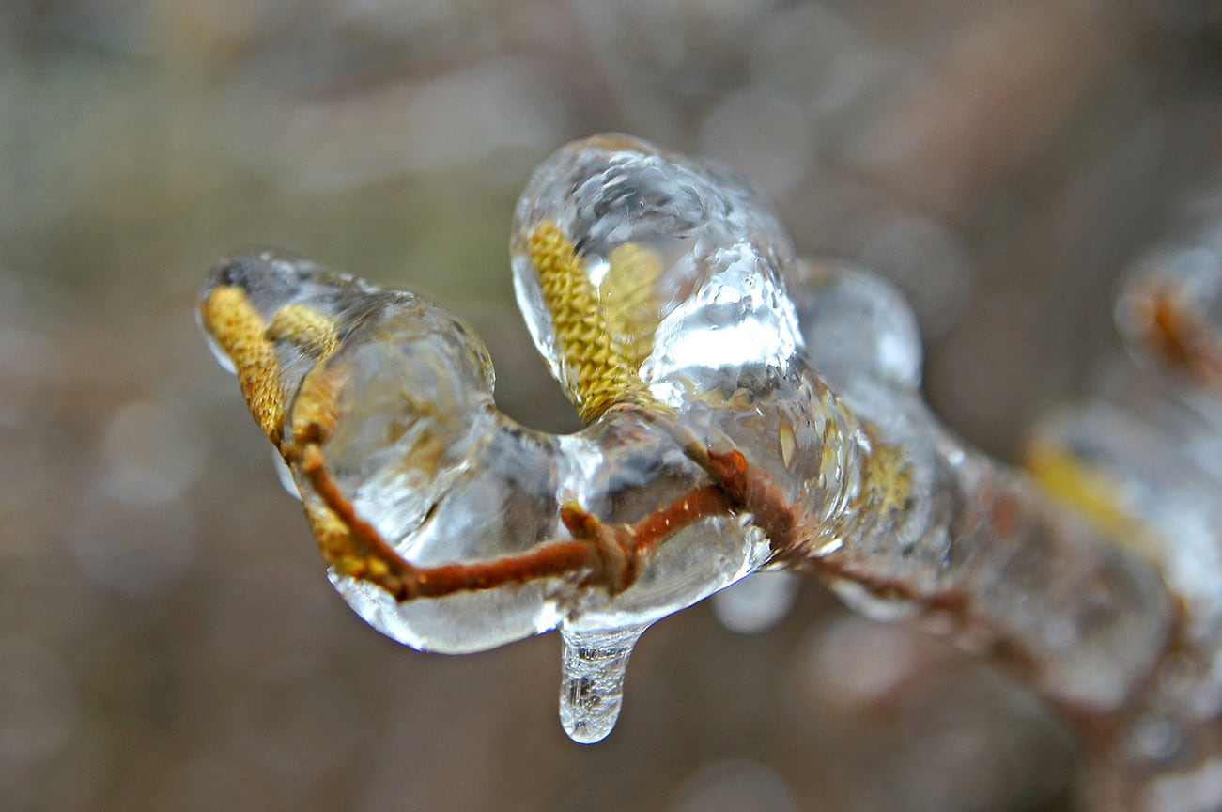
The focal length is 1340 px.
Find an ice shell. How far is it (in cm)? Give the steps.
Pixel: (689, 251)
Edge pixels: (538, 170), (799, 349)
Size in pixels = sqrt((799 - 538)^2 + (349 - 170)^2) = 316 px
True size ≈ 3.2 cm
Depth = focal length * true size / size in pixels = 1340 * 3.2 / 316 = 13.6 cm
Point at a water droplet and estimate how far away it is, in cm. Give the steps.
Pixel: (594, 680)
Edge pixels: (580, 741), (606, 629)
Size in pixels = sqrt((606 - 580)^2 + (741 - 629)^2) = 115 px
True size ≈ 1.2 cm
Depth = focal length * true size / size in pixels = 1340 * 1.2 / 115 = 14.0 cm
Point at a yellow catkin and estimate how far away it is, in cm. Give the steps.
Pixel: (580, 328)
Edge pixels: (539, 223), (612, 404)
Size in pixels = sqrt((612 - 539)^2 + (404 - 223)^2) = 195 px
True size ≈ 2.0 cm
Depth = focal length * true size / size in pixels = 1340 * 2.0 / 195 = 13.7 cm
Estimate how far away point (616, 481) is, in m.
0.120
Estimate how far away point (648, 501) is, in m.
0.121
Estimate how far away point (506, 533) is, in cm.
11.6
